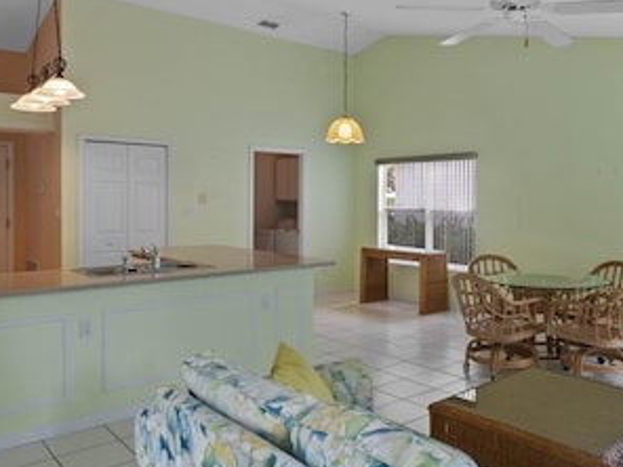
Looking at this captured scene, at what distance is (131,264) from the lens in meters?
5.08

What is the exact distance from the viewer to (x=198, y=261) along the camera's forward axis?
15.9ft

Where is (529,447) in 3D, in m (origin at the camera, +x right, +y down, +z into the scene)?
(0.88, 0.86, 2.42)

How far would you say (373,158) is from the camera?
849cm

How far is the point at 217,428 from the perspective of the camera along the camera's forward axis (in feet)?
5.72

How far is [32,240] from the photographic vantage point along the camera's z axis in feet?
27.2

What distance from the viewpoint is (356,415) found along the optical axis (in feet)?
5.03

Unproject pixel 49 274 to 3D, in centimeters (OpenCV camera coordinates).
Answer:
(-161, 25, 425)

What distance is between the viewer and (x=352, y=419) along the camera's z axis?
1.51 meters

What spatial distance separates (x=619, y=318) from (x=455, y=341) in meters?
1.90

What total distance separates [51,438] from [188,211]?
13.4 ft

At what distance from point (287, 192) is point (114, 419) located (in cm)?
652

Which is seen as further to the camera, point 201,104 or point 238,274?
point 201,104

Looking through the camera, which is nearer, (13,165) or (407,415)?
(407,415)

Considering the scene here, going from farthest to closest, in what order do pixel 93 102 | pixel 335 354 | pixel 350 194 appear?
pixel 350 194
pixel 93 102
pixel 335 354

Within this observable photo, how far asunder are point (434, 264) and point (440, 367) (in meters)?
2.42

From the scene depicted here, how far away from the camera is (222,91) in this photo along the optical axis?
771 centimetres

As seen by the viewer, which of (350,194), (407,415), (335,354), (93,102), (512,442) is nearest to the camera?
(512,442)

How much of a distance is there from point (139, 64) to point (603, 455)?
630 centimetres

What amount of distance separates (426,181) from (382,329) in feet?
7.19

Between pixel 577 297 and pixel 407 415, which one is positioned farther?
pixel 577 297

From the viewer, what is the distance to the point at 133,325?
4.08 m

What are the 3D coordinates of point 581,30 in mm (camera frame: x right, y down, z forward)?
(2457, -1846, 5209)
